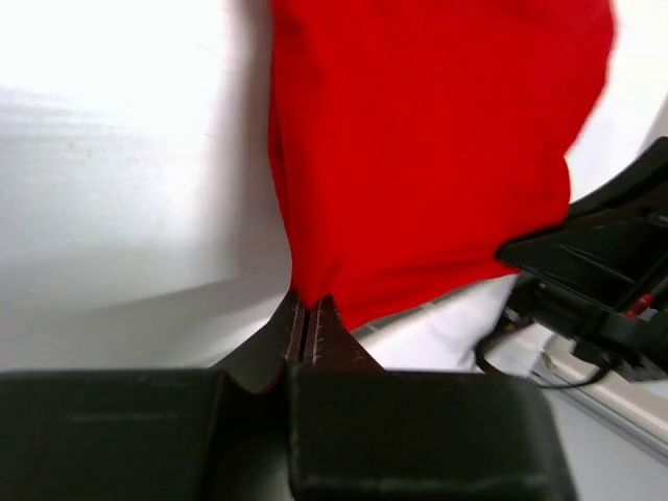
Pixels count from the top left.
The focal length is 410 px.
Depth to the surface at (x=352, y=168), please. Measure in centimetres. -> 16.4 cm.
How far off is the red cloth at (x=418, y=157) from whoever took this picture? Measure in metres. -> 0.185 m.
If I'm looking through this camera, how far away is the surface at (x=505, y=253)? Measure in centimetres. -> 25.9 cm.
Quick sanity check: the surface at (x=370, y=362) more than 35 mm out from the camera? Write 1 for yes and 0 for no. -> 1
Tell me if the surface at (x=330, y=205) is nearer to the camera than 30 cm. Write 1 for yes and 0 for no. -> 1
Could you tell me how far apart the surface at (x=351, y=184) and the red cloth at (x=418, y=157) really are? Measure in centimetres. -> 4.0 cm.
